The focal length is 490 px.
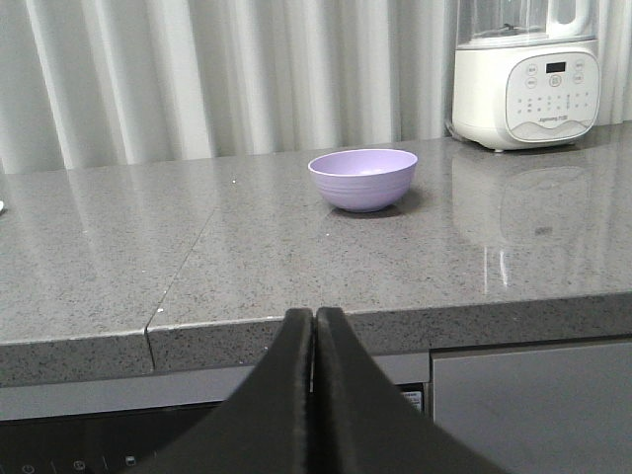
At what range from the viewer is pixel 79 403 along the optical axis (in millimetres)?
429

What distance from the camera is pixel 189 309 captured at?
418 mm

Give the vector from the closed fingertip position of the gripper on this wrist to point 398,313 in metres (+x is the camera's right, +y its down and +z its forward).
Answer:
(0.065, 0.043, 0.271)

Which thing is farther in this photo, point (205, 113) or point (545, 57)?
point (205, 113)

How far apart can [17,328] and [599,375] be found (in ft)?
1.63

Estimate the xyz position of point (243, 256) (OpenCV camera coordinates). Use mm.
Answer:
(-76, 36, 514)

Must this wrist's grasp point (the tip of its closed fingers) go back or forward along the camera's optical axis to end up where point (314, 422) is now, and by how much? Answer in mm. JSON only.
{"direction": "back", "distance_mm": 18}

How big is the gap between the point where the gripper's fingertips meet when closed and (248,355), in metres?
0.30

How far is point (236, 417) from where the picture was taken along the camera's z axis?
7.2 centimetres

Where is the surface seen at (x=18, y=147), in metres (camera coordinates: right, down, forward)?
(-0.607, -0.152, 1.011)

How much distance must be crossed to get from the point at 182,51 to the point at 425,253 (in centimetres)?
67.6

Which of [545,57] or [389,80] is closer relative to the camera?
[545,57]

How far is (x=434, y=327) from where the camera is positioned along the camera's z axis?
15.58 inches

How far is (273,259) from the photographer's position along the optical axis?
49.9 cm

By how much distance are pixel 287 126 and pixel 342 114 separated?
0.12 metres

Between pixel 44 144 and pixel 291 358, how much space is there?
3.652 feet

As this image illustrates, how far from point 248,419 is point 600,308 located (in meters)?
0.40

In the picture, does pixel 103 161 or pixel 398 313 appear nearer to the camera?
pixel 398 313

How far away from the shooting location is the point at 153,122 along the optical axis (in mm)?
1011

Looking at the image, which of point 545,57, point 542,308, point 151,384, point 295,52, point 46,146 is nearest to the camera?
point 542,308

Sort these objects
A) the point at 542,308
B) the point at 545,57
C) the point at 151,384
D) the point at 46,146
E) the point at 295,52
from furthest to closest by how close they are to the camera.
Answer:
the point at 46,146, the point at 295,52, the point at 545,57, the point at 151,384, the point at 542,308

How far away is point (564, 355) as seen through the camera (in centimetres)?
42.0

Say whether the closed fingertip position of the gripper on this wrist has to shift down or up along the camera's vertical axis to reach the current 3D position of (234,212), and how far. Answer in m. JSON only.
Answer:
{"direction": "up", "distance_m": 0.042}

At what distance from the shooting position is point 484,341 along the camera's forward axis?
401 mm

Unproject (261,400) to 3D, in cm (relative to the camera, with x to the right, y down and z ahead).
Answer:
(-0.9, 2.8, 7.8)

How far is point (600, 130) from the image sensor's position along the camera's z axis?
928mm

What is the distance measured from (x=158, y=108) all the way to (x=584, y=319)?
34.23 inches
